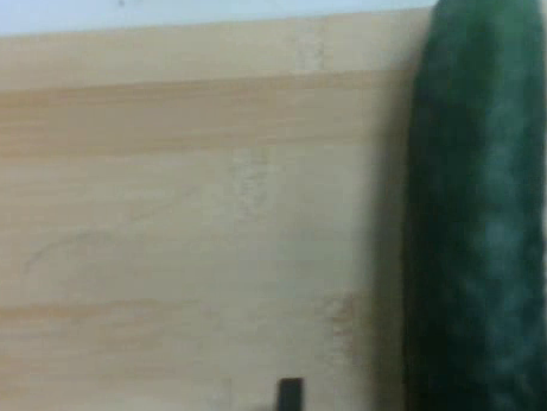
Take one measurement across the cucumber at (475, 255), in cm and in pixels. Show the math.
Physical size ≈ 3.5 cm
Opposite edges: (403, 257), (543, 255)
Apparent size = sqrt((543 - 403)^2 + (257 - 255)^2) = 140 px
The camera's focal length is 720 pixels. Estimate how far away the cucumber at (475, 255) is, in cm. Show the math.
Depth = focal length * physical size / apparent size = 720 * 3.5 / 140 = 18.0 cm
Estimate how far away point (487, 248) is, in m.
0.173
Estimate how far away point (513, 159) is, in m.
0.178
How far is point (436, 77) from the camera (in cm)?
19.0
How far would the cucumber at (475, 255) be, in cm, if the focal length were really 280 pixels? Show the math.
Depth = focal length * physical size / apparent size = 280 * 3.5 / 140 = 7.0 cm
